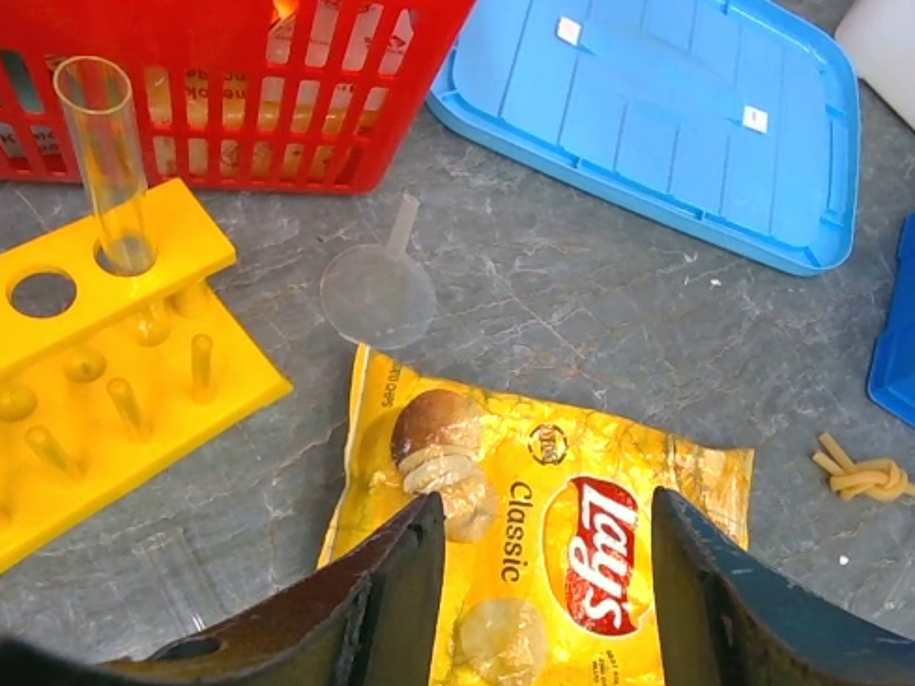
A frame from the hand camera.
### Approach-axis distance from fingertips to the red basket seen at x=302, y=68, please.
22.2 cm

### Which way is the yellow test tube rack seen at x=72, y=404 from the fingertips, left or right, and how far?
left 21.4 cm

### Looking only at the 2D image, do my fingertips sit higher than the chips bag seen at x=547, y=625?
yes

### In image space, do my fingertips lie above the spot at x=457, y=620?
yes

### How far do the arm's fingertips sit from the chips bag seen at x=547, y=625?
23.5 cm

